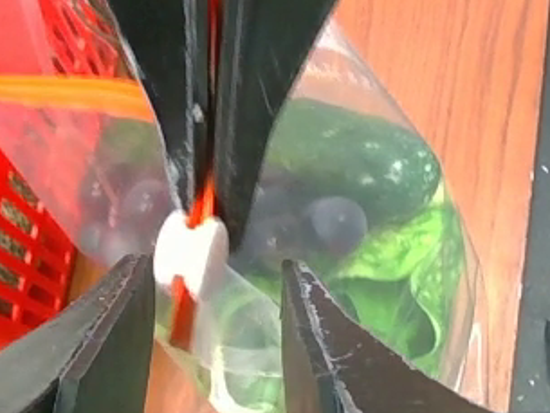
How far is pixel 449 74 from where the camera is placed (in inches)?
17.49

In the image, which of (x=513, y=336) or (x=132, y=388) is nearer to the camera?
(x=132, y=388)

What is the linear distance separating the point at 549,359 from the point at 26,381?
1.106 feet

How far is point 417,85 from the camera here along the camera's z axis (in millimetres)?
445

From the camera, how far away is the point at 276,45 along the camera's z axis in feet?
0.361

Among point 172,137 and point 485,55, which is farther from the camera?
point 485,55

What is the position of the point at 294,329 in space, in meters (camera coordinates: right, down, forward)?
(0.003, 0.019, 0.109)

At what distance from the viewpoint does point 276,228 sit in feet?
0.625

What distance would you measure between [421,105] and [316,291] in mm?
335

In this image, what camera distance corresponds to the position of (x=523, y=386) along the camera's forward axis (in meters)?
0.366

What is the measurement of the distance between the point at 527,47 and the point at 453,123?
0.239 feet

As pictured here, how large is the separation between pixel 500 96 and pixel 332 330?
36.4 cm

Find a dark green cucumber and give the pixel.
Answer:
[366, 159]

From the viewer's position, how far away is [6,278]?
34.1cm

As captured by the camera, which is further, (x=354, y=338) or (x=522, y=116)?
(x=522, y=116)

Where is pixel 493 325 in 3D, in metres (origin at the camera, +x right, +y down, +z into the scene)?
(0.115, 0.062, 0.380)

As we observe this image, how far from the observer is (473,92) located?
43.7cm

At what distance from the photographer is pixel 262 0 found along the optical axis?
0.102 metres
